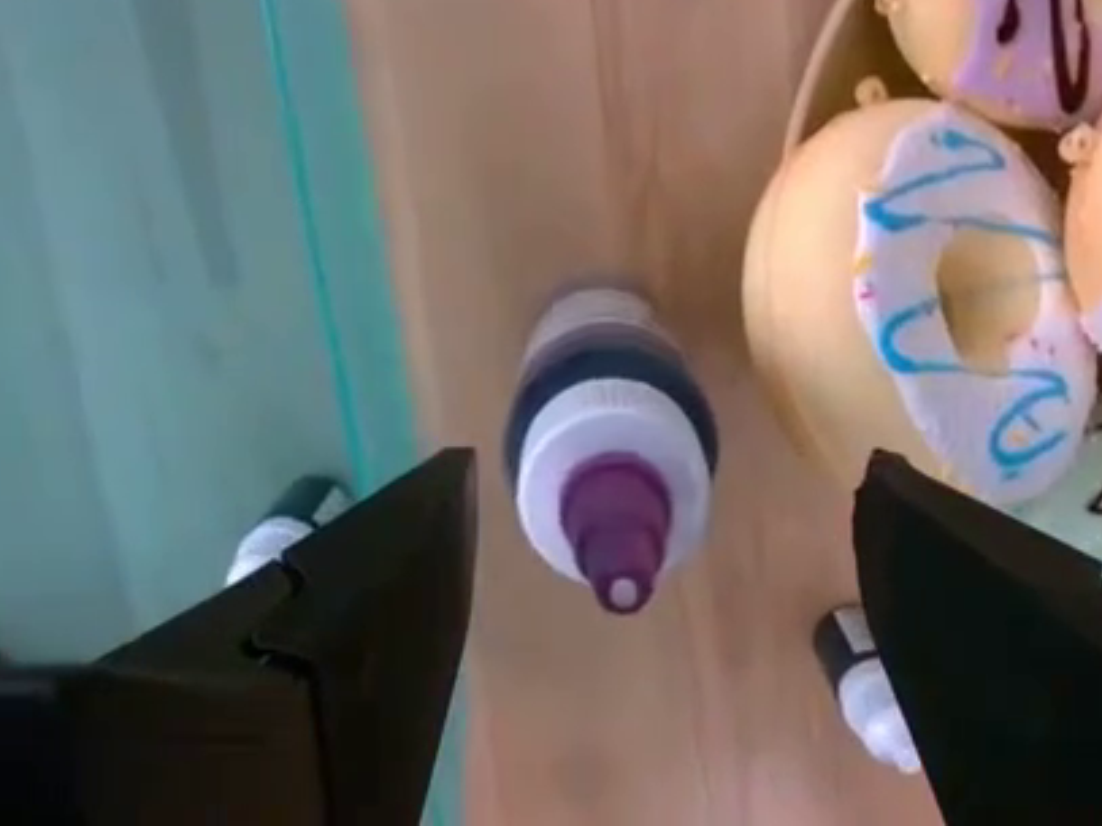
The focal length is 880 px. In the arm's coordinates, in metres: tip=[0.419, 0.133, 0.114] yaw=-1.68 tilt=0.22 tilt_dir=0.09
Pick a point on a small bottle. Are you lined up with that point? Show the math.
Small bottle: at (846, 648)
Where the gripper would land: (681, 482)
Gap right in the picture ~ 0.046 m
Gap up in the picture ~ -0.070 m
Picture right, in the arm's axes = (cos(yaw), sin(yaw)) = (cos(-1.68), sin(-1.68)) = (-0.109, -0.994)
Picture up, in the arm's axes = (-sin(yaw), cos(yaw)) = (0.994, -0.109)
Move = gap right * picture right + gap up * picture up = 0.046 * (-0.109, -0.994) + (-0.070) * (0.994, -0.109) = (-0.075, -0.038) m
New position = tip + move = (0.419, 0.133) + (-0.075, -0.038) = (0.344, 0.095) m
Distance to move = sqrt((-0.075)**2 + (-0.038)**2) = 0.084 m
Lined up (within 0.02 m)? 0.084 >= 0.02, so no
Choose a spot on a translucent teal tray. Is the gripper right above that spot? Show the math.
Translucent teal tray: at (63, 283)
Where the gripper would land: (681, 482)
Gap right in the picture ~ -0.143 m
Gap up in the picture ~ 0.022 m
Picture right, in the arm's axes = (cos(yaw), sin(yaw)) = (cos(-1.68), sin(-1.68)) = (-0.109, -0.994)
Picture up, in the arm's axes = (-sin(yaw), cos(yaw)) = (0.994, -0.109)
Move = gap right * picture right + gap up * picture up = -0.143 * (-0.109, -0.994) + 0.022 * (0.994, -0.109) = (0.037, 0.140) m
New position = tip + move = (0.419, 0.133) + (0.037, 0.140) = (0.456, 0.273) m
Distance to move = sqrt(0.037**2 + 0.140**2) = 0.145 m
Lined up (within 0.02 m)? 0.145 >= 0.02, so no
